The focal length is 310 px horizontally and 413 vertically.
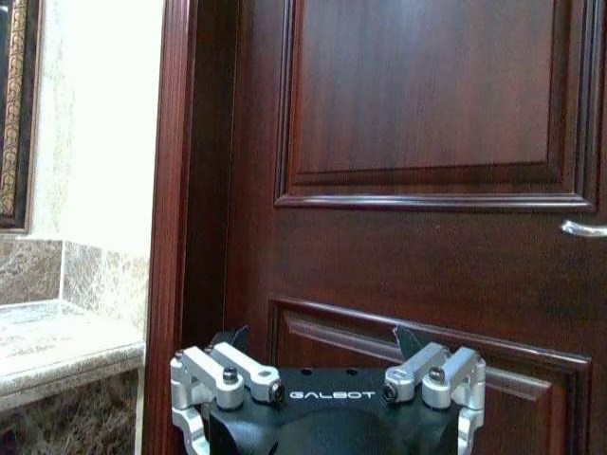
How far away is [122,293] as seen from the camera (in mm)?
623

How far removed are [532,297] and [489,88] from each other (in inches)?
8.10

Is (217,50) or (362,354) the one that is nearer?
(362,354)

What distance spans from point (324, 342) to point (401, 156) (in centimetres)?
25.5

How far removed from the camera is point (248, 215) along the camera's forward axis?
24.20 inches

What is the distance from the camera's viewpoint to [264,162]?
23.63 inches

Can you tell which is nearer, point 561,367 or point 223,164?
point 561,367

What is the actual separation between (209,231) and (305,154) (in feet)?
0.722

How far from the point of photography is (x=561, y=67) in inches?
14.52

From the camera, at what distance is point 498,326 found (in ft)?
1.289

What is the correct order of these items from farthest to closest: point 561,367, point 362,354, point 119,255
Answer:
point 119,255
point 362,354
point 561,367

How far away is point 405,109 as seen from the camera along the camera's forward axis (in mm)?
465

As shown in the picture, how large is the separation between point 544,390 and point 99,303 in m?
0.793

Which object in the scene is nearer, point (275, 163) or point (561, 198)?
point (561, 198)

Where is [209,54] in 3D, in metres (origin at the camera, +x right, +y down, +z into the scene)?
(-0.188, -0.252, 0.587)

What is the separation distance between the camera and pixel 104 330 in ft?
1.957

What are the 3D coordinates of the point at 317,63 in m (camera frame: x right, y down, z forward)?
(0.016, -0.223, 0.549)

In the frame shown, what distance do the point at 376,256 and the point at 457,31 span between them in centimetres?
26.3

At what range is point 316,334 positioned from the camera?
1.736 ft

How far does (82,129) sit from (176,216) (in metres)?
0.449

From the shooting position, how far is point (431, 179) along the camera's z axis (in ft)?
1.455

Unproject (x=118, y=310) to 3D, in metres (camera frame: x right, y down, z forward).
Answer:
(-0.388, 0.120, 0.627)

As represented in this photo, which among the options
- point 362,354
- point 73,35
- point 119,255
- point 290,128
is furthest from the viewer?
point 73,35
